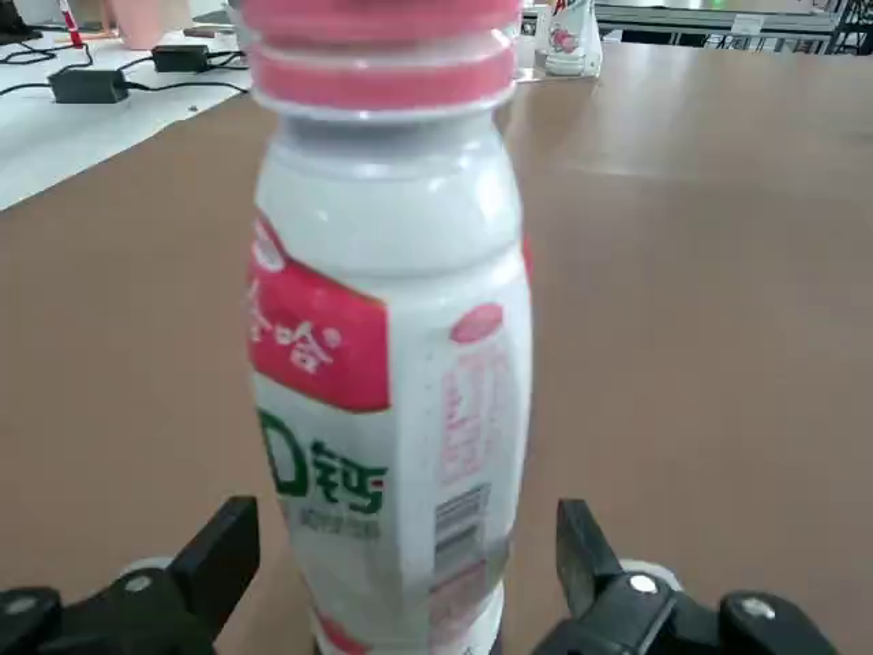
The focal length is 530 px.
* **gap fingertips the pink cap seen at (322,21):** 12.8 centimeters
* **depth reading for the bottle seen at (389,296):** 8.0 centimeters
* **Image vertical correction to aim the gripper at the bottle seen at (389,296):** up
